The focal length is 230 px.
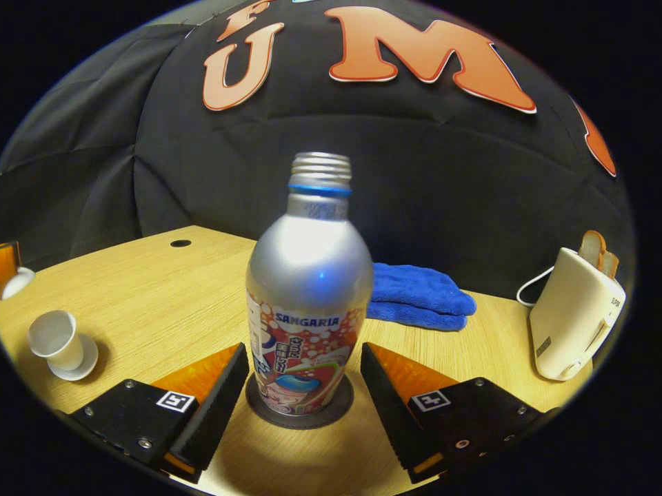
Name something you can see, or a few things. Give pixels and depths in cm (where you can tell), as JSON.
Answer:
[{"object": "teacup", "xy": [56, 338]}, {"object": "dark coaster", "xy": [335, 410], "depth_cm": 11.8}, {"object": "water bottle", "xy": [307, 289]}, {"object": "bench", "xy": [156, 289], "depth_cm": 23.6}]

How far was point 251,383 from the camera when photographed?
132 mm

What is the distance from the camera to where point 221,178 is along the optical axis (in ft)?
1.404

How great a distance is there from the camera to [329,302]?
7.4 centimetres

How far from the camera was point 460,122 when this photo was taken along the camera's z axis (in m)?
0.217

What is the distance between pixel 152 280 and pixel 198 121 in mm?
424

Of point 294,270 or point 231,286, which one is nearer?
point 294,270

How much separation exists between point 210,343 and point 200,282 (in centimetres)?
14.0

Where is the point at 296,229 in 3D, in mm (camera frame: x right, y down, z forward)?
(-13, -8, 79)

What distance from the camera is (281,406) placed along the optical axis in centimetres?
10.4

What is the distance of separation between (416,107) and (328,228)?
293mm

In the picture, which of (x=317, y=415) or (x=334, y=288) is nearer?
(x=334, y=288)

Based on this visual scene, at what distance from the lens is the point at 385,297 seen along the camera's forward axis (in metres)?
0.264

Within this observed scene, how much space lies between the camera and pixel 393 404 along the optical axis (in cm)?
7.6

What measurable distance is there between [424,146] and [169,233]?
0.603 meters

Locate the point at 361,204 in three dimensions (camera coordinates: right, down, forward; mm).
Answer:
(49, -77, 341)

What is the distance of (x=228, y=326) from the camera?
0.202 meters

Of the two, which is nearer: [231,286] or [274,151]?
[231,286]
